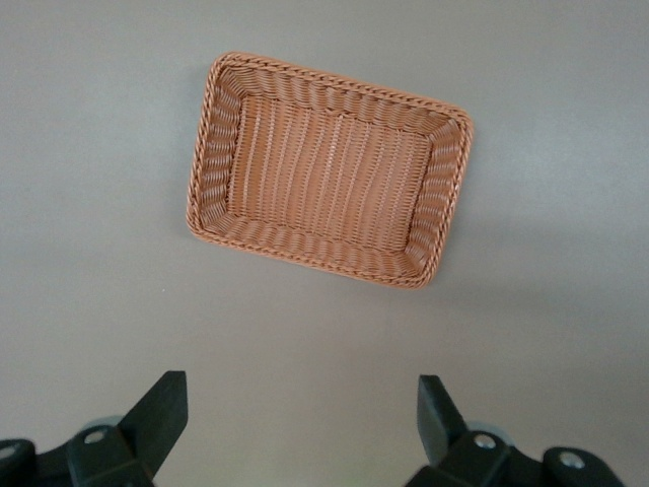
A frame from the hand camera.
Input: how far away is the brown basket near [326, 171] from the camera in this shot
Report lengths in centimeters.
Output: 56.6 centimeters
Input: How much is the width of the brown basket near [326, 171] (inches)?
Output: 13.4 inches
